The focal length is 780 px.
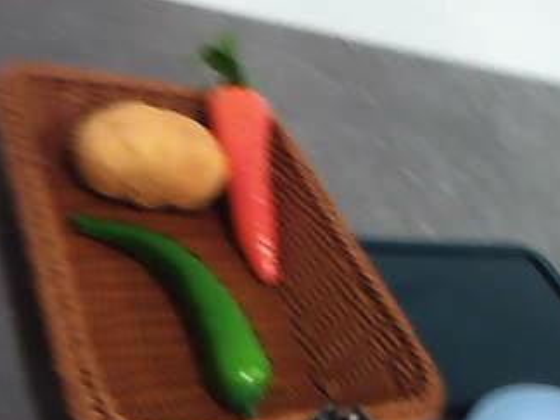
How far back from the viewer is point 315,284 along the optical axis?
0.48 m

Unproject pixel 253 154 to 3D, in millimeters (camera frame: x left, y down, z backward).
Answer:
(17, -35, -514)

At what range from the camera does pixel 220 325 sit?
411 mm

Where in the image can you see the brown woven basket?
(142, 417)

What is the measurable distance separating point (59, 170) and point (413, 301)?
0.25 meters

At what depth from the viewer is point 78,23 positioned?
0.69m

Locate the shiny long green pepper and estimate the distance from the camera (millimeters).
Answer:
(220, 325), 411 millimeters

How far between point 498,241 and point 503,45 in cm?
40.7

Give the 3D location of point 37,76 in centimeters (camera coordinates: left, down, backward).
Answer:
(14.5, -7.9, -49.4)

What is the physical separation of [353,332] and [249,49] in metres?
0.41

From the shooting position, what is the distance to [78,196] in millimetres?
497

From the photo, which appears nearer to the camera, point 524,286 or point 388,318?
point 388,318

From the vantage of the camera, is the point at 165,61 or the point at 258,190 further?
the point at 165,61

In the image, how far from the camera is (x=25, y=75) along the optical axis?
1.598 ft

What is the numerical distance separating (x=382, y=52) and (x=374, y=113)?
15.8 centimetres

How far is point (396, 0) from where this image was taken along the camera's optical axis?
89.5cm

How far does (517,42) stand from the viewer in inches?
39.47

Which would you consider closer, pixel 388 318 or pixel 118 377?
pixel 118 377

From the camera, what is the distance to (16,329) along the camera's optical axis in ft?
1.35
